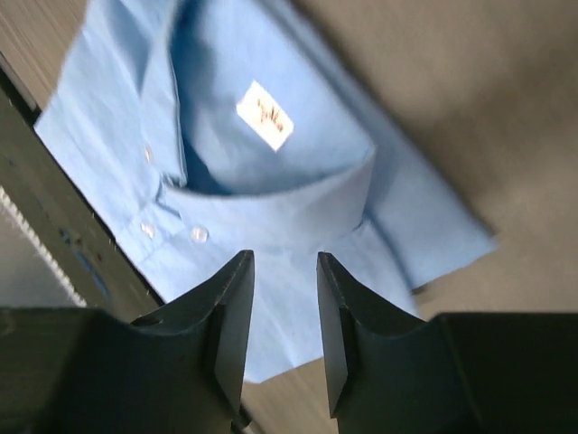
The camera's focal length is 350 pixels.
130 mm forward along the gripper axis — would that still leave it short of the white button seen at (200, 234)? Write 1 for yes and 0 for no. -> 0
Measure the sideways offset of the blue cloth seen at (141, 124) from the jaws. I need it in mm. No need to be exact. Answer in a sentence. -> The horizontal offset in the image from the tool tip to the blue cloth is 90 mm left.
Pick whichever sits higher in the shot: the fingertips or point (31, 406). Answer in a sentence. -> The fingertips are higher in the shot.
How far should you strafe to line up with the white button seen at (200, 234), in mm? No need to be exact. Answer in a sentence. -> The TCP must translate sideways to align with the white button seen at (200, 234), by 58 mm left.
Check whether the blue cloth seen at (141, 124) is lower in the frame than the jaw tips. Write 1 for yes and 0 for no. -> 0.
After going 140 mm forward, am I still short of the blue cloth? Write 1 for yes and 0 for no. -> 0
